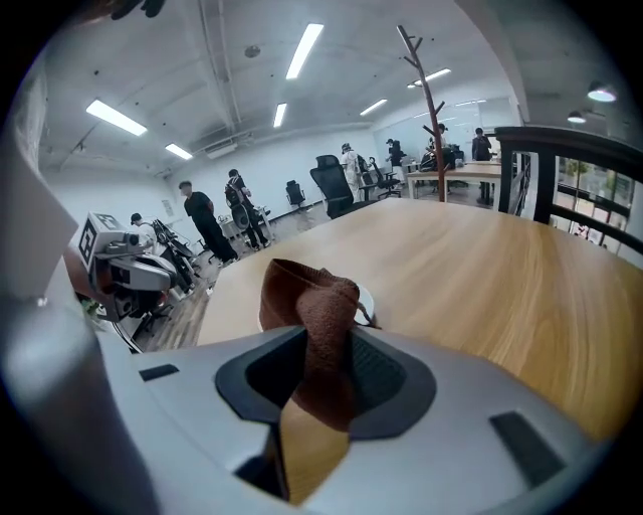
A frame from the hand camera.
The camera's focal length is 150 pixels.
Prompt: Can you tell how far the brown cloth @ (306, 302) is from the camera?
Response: 0.4 feet

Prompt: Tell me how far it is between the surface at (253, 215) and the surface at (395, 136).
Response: 18.9 feet

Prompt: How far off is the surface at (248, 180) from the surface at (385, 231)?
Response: 17.9 feet

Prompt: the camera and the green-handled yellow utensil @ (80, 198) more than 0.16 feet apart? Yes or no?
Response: No green-handled yellow utensil in view

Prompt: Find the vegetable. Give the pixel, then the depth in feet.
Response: Not visible

